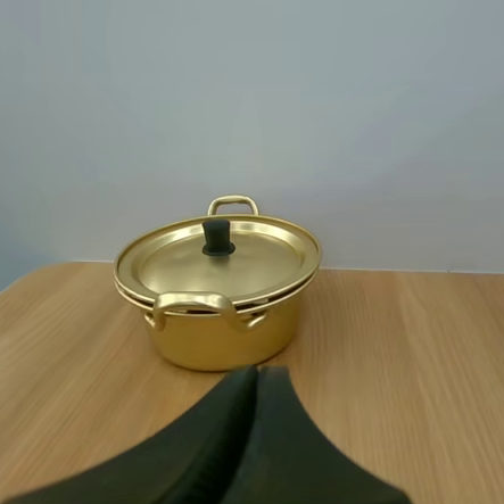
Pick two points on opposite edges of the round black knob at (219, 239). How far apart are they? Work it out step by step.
True size ≈ 3.0 cm
Opposite edges: (219, 219), (219, 255)
Apparent size = 255 − 219 = 36 px
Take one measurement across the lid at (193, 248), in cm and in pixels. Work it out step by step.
True size ≈ 16.3 cm
Opposite edges: (126, 247), (319, 252)
Apparent size = √((319 − 126)² + (252 − 247)²) = 193 px
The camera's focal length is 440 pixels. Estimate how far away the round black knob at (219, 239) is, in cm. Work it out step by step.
Depth = focal length × true size ÷ apparent size = 440 × 3.0 ÷ 36 = 36.7 cm
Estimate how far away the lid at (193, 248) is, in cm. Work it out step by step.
Depth = focal length × true size ÷ apparent size = 440 × 16.3 ÷ 193 = 37.2 cm
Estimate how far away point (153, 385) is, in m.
0.34
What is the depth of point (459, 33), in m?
0.39
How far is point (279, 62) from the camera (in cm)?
40.8
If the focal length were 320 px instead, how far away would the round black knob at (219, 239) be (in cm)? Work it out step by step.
Depth = focal length × true size ÷ apparent size = 320 × 3.0 ÷ 36 = 26.7 cm
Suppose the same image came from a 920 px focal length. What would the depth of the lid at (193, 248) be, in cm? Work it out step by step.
Depth = focal length × true size ÷ apparent size = 920 × 16.3 ÷ 193 = 77.7 cm
